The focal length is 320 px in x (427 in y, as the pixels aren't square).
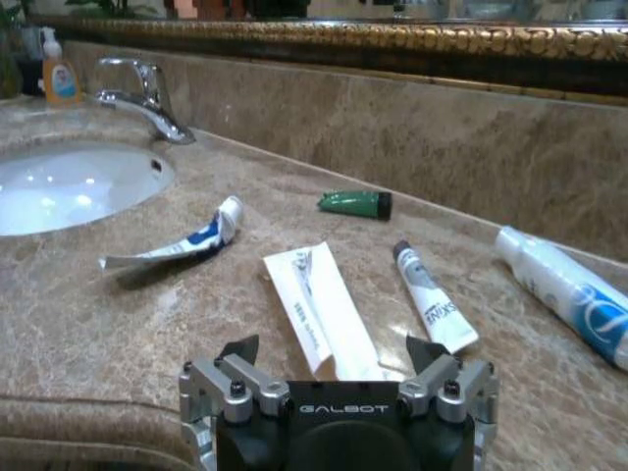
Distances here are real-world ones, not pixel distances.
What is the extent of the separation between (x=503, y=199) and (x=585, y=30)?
151mm

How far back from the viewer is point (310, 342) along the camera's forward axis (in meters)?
0.248

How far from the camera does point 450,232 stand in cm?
40.5

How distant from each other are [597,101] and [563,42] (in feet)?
0.198

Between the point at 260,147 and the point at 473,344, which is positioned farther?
the point at 260,147

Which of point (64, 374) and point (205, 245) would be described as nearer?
point (64, 374)

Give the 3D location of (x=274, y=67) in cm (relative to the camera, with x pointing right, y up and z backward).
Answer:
(-7.5, 23.7, -57.3)

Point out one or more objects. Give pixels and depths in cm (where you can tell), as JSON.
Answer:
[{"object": "squeezed white-and-blue tube", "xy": [177, 244]}, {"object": "flat white packet", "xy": [319, 310], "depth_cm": 27.3}, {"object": "dark green stick", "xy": [354, 204], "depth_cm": 43.1}, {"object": "small white tube", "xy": [431, 306], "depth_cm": 28.1}, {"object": "larger white-and-blue tube", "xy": [568, 294], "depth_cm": 27.2}]

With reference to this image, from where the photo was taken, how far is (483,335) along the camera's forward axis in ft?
0.896

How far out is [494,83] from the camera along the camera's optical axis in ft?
1.255

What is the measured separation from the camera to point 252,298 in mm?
305

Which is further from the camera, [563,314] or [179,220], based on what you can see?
[179,220]

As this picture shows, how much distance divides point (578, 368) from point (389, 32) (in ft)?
1.157

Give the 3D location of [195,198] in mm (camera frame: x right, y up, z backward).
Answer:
(-180, 49, -476)

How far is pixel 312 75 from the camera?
0.529 m

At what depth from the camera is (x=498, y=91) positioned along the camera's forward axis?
380mm

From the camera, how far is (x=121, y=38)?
2.795ft

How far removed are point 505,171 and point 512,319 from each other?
0.173 metres
